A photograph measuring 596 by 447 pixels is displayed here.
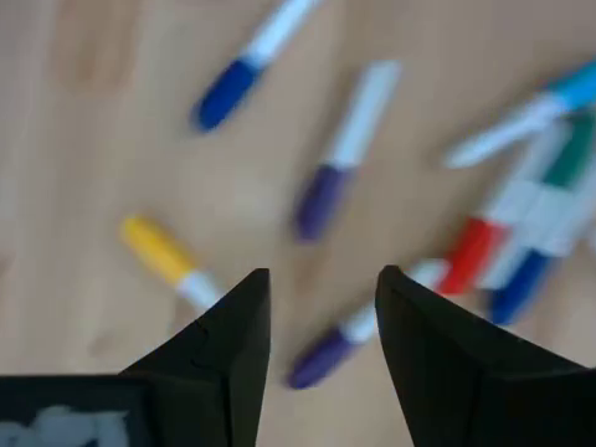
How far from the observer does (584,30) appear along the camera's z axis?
0.177 meters

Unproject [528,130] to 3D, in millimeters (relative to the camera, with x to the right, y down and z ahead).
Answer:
(97, -39, 172)

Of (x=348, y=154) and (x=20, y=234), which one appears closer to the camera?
(x=348, y=154)

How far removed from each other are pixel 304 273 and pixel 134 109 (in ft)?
0.367

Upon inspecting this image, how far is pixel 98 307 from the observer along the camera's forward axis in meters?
0.196

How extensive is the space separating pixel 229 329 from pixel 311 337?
4.94 inches

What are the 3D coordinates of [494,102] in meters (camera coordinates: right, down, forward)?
(0.087, -0.054, 0.180)

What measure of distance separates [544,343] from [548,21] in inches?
5.63

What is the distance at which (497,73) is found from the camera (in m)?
0.180

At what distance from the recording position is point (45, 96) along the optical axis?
193mm

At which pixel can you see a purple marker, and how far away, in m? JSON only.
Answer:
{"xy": [325, 354], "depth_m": 0.182}

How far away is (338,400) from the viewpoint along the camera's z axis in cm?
19.1

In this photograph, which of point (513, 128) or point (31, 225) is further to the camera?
point (31, 225)

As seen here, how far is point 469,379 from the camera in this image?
6.4 centimetres

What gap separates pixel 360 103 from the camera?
177mm

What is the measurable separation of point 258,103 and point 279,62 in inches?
0.82

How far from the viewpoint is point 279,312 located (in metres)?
0.191
